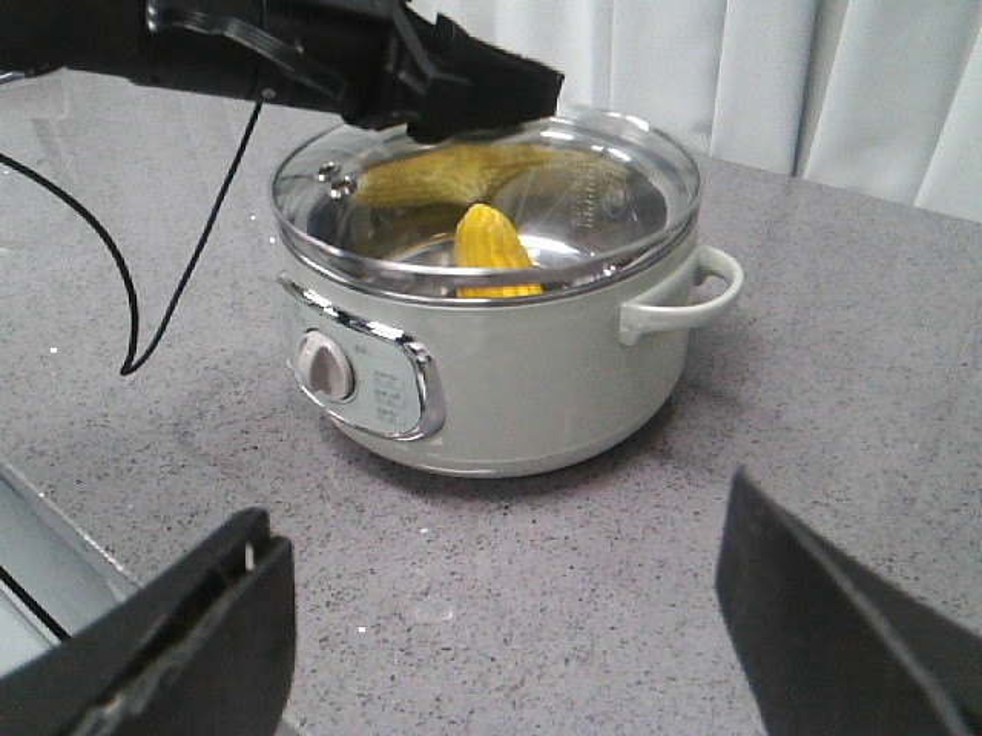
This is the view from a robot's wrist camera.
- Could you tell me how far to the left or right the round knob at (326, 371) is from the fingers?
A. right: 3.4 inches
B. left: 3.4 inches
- B
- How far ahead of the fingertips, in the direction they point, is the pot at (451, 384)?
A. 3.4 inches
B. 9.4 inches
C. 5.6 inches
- B
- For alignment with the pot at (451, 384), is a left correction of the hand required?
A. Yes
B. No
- A
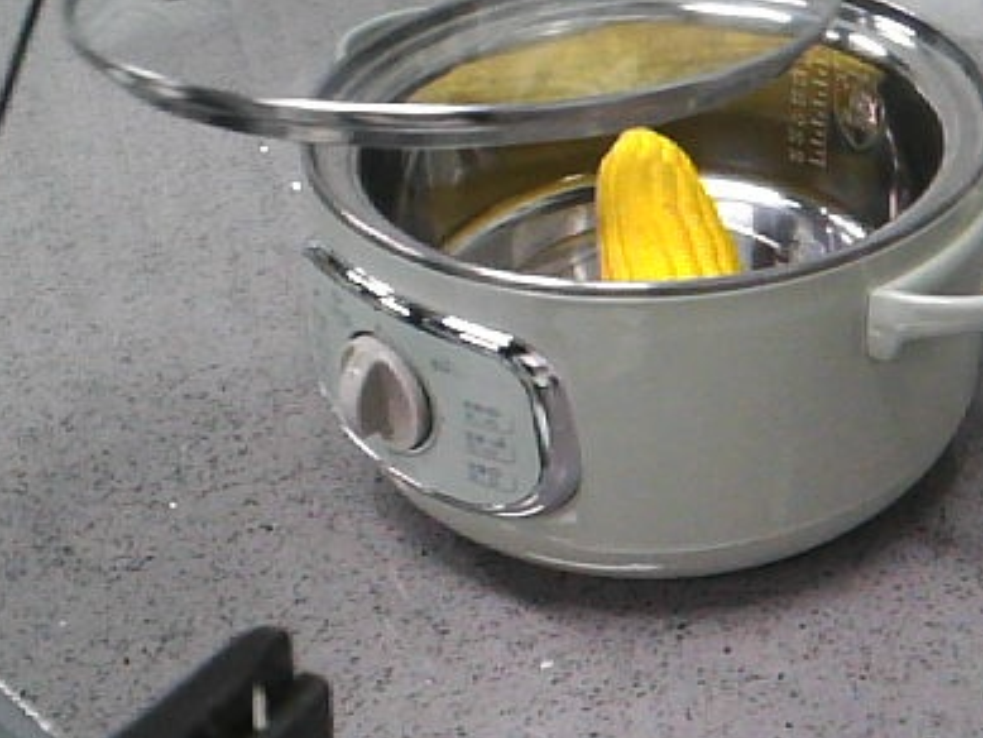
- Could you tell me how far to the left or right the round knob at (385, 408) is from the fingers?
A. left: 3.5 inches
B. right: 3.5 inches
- A
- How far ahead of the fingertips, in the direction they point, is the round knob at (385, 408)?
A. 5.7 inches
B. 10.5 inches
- B
